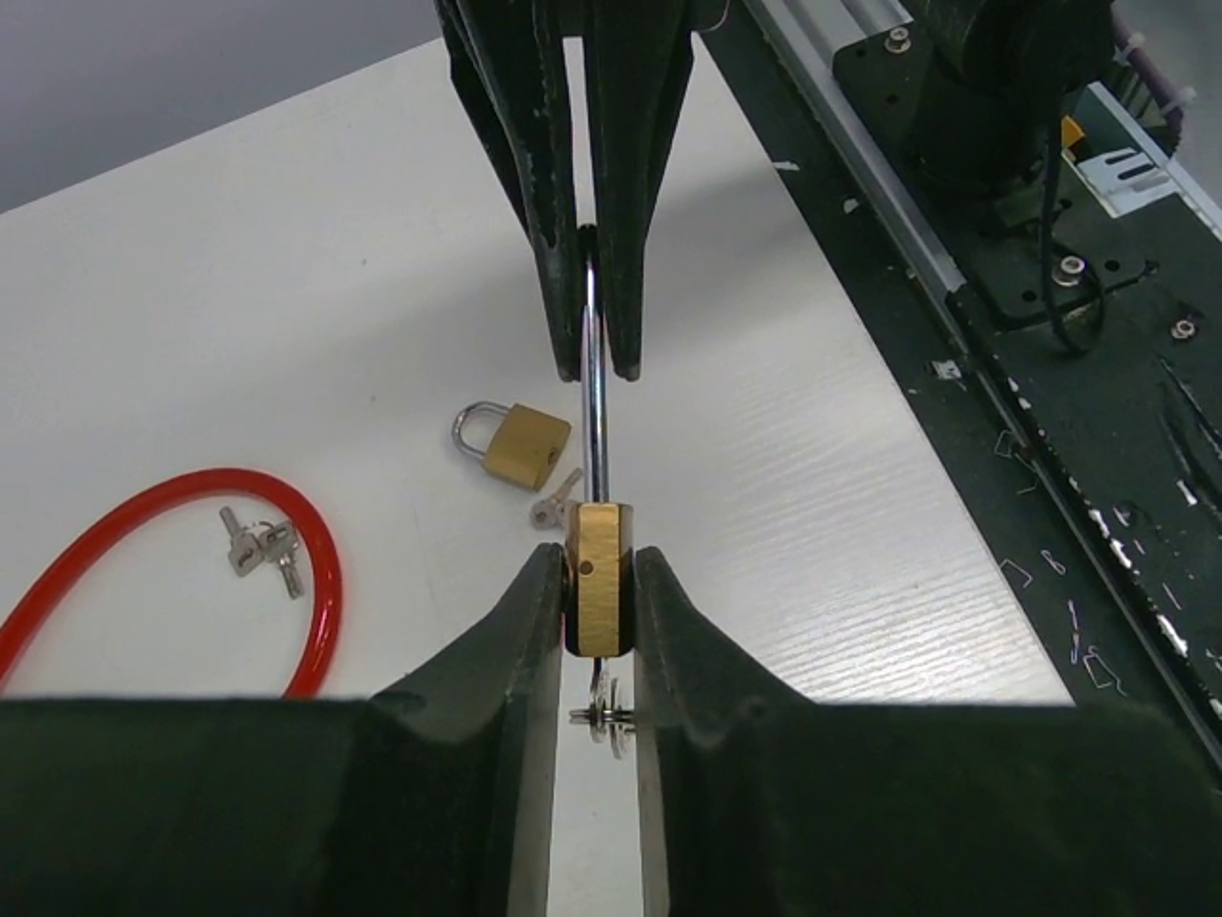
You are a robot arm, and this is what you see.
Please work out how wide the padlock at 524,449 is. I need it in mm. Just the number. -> 36
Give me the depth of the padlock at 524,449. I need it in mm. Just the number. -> 354
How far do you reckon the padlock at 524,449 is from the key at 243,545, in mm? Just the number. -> 152
